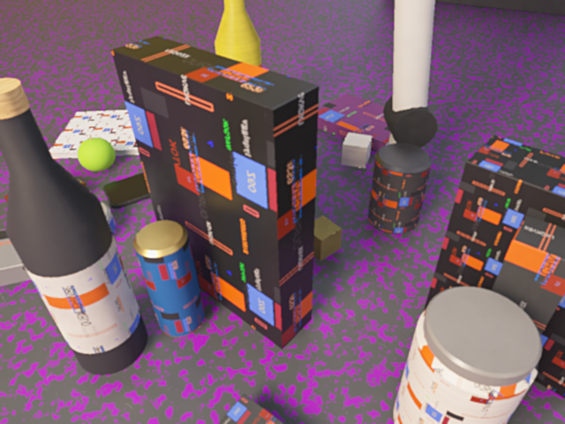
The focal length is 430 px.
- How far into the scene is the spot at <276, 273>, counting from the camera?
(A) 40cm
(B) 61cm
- (A) 40cm
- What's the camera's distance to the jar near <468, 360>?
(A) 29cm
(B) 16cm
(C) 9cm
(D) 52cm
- (A) 29cm
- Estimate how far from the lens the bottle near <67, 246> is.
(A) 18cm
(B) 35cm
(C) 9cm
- (B) 35cm
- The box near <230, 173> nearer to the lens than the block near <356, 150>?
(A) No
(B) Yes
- (B) Yes
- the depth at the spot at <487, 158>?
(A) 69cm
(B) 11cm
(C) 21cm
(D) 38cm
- (D) 38cm
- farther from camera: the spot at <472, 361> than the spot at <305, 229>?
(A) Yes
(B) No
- (B) No
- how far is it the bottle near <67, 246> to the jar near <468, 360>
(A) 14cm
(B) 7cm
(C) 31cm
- (C) 31cm
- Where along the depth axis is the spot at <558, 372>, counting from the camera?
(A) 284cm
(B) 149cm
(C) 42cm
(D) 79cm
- (C) 42cm
